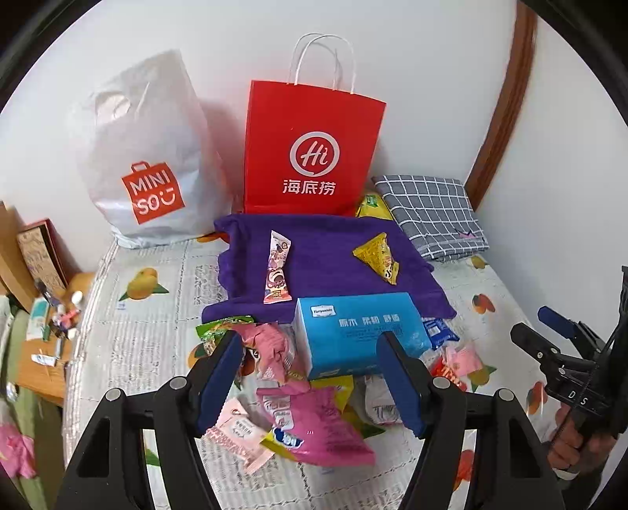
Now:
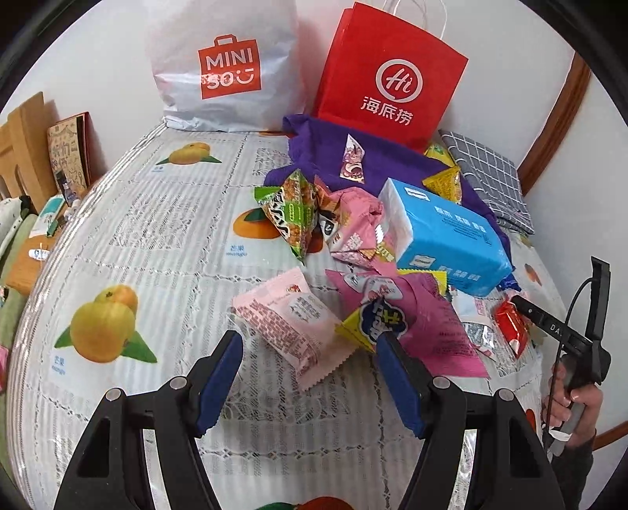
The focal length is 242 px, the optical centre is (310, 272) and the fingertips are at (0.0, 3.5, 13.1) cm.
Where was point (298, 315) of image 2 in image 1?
[237, 434]
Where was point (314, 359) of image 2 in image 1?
[251, 459]
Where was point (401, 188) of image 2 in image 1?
[308, 310]
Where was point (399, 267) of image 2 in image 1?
[311, 379]
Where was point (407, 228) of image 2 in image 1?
[308, 355]
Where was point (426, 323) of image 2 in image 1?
[313, 439]
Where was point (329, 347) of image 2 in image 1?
[259, 451]
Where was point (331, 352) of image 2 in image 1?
[261, 453]
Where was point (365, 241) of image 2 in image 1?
[276, 373]
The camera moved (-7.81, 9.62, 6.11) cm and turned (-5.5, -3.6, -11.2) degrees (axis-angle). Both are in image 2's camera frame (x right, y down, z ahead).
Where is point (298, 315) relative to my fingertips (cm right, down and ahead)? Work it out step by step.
Same point in image 1: (237, 434)
Lens distortion: too large to triangulate
Estimated depth ≈ 14.7 cm
Right of the camera = (x − centre x) × depth ÷ focal length = (298 − 310) × 14.7 ÷ 242 = -0.7 cm
Down from the camera = (y − centre y) × depth ÷ focal length = (315 − 272) × 14.7 ÷ 242 = 2.6 cm
Offset = (right, down, depth) − fingertips = (-0.7, 2.6, 14.7) − (0.0, 3.5, 13.1) = (-0.7, -0.9, 1.6) cm
Is that point where the fingertips would close? no
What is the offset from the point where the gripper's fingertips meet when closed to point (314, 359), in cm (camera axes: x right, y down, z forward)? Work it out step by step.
Same point in image 1: (251, 459)
Lens distortion: too large to triangulate
Estimated depth ≈ 13.3 cm
Right of the camera ≈ 0.2 cm
Down from the camera ≈ 5.0 cm
Offset = (right, down, depth) − fingertips = (0.2, 5.0, 13.3) − (0.0, 3.5, 13.1) = (0.2, 1.5, 0.2) cm
Is that point where the fingertips would close? maybe
